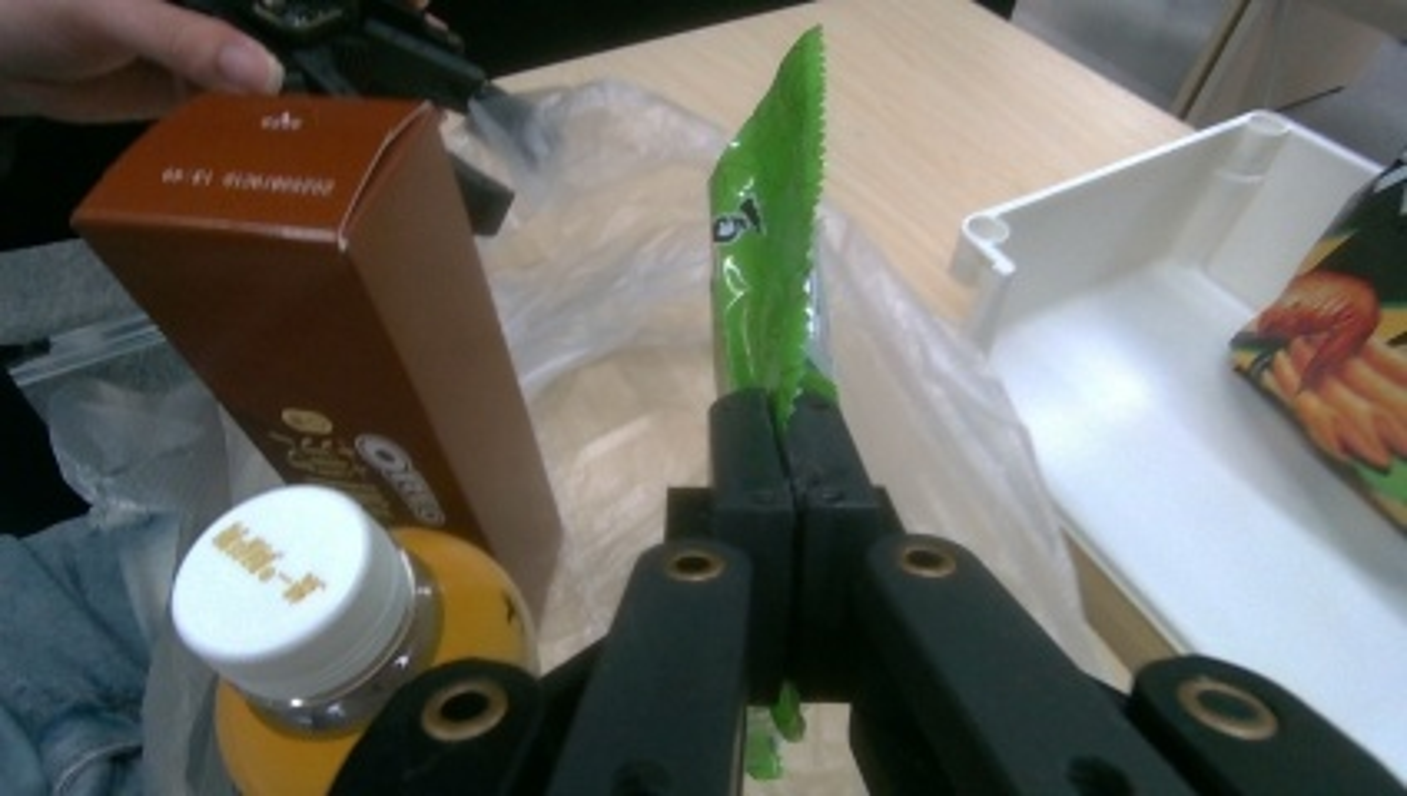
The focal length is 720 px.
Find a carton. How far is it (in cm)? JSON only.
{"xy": [270, 220], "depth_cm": 12.8}
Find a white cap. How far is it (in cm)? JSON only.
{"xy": [296, 588], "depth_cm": 10.6}
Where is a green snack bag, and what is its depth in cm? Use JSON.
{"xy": [768, 336], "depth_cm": 12.4}
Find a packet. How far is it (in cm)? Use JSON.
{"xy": [1315, 349], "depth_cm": 29.1}
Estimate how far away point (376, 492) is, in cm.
19.1
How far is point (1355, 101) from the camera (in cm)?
171.1
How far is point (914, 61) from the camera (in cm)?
54.7
